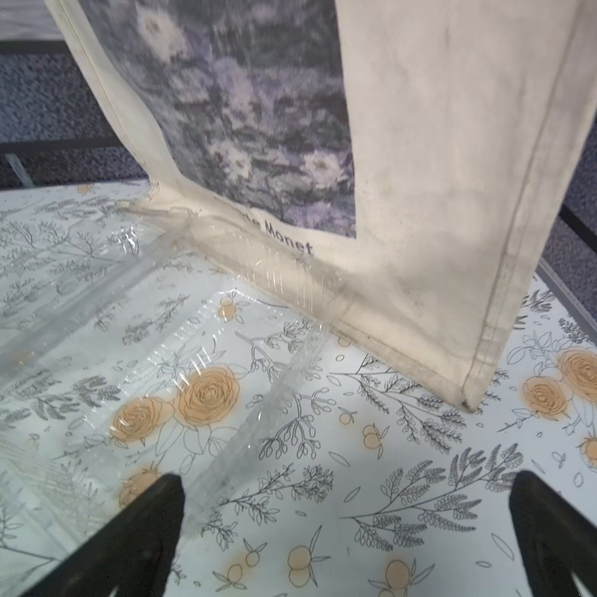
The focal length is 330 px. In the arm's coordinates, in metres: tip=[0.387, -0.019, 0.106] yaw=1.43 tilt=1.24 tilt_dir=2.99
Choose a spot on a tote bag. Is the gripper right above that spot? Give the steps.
Tote bag: pixel (454, 207)
Going straight down, the gripper lands at: (339, 558)
Error right in the picture ≈ 0.054 m
Error up in the picture ≈ 0.117 m
Picture right, in the arm's axes = (cos(yaw), sin(yaw)) = (cos(1.43), sin(1.43)) = (0.140, 0.990)
Picture up, in the arm's axes = (-sin(yaw), cos(yaw)) = (-0.990, 0.140)
Move = error right × picture right + error up × picture up = 0.054 × (0.140, 0.990) + 0.117 × (-0.990, 0.140) = (-0.108, 0.070) m
Target = tip + move = (0.387, -0.019) + (-0.108, 0.070) = (0.279, 0.051) m
Length of the move = √((-0.108)² + 0.070²) = 0.129 m
Lined up (within 0.02 m)? 0.129 ≥ 0.02, so no
